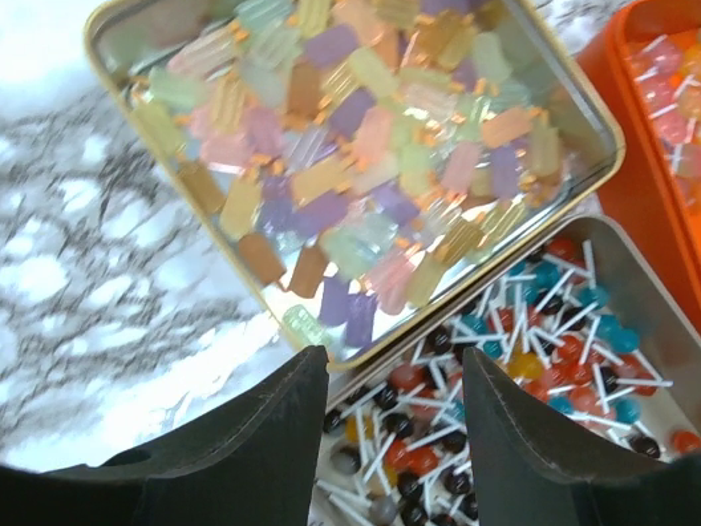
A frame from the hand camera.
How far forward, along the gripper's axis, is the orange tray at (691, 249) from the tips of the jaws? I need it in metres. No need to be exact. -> 0.10
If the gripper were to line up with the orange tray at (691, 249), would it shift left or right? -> right
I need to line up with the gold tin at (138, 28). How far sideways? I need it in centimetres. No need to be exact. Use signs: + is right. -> -12
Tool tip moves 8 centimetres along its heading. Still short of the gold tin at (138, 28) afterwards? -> Yep.
